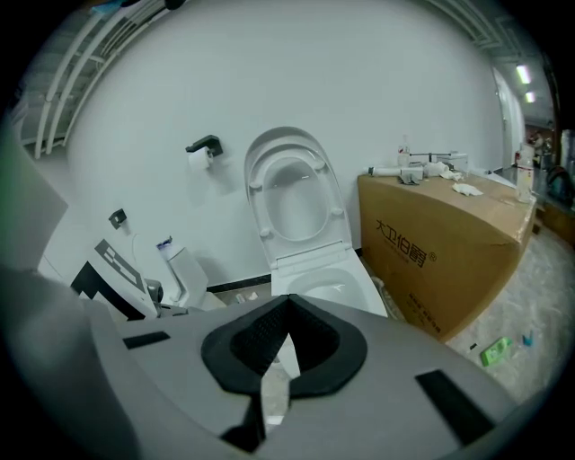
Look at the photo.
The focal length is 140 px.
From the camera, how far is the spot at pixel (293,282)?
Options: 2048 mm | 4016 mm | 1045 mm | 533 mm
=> 533 mm
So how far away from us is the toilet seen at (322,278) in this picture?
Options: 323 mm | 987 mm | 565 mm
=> 565 mm
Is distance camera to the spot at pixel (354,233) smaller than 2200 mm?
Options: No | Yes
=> Yes
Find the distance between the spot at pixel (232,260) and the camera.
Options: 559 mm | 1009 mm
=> 1009 mm
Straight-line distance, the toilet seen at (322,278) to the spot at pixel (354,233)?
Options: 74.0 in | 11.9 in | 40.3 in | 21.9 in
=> 21.9 in
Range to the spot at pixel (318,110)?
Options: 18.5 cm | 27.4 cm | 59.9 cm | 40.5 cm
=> 59.9 cm
